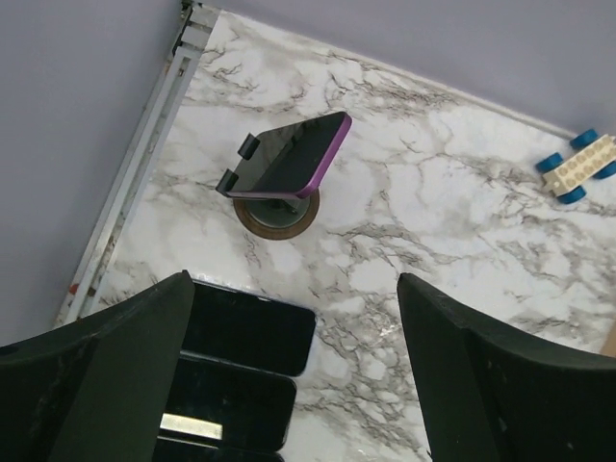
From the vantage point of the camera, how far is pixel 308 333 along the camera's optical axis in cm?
38.7

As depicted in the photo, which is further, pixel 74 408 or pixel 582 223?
pixel 582 223

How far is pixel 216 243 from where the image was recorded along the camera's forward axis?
0.397 m

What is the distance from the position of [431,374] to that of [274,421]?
0.305m

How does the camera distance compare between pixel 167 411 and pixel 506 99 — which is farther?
pixel 506 99

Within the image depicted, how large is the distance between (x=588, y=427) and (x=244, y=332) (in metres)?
0.349

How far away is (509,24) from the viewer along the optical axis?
1.212 feet

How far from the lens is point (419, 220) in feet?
1.426

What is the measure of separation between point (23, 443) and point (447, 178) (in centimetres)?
45.1

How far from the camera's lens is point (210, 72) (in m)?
0.429

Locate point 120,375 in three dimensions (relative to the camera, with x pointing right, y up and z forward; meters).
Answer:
(-0.048, -0.036, 0.095)

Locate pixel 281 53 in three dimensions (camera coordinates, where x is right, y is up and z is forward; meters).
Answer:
(-0.035, 0.217, 0.446)

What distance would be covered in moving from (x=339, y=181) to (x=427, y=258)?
13.3 cm

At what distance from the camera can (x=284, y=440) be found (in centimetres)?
37.0

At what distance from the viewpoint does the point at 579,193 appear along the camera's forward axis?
1.454 ft

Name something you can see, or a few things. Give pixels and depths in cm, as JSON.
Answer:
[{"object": "marble table", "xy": [462, 241], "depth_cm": 43.8}, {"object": "phone stand", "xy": [277, 210], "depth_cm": 40.1}]

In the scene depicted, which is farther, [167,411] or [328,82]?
[328,82]

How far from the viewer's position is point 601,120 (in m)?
0.458
